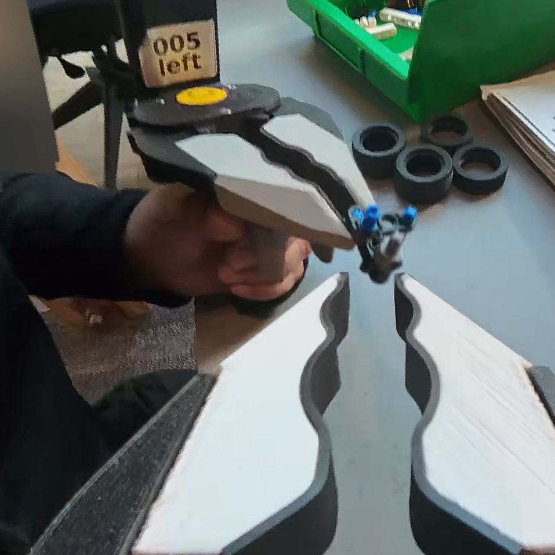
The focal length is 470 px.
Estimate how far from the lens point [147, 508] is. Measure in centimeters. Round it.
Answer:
7 cm.
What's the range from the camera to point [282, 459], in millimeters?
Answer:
It's roughly 74 mm from the lens.
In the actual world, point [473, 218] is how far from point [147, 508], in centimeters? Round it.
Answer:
Around 31 cm, point to point.
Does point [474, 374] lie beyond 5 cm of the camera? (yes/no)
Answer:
Yes.
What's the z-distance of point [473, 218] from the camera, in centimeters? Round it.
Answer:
Estimated at 33 cm.
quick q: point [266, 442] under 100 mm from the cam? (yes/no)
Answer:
Yes.
